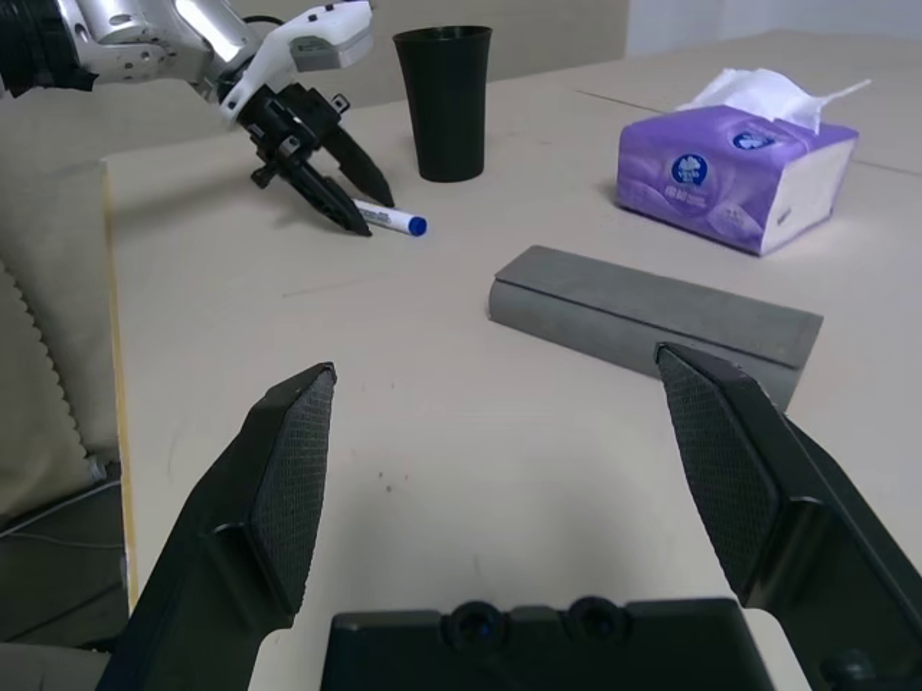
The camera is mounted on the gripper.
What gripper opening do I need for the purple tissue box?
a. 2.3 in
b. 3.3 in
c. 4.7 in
b
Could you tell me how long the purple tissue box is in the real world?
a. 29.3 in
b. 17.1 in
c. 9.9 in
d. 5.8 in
d
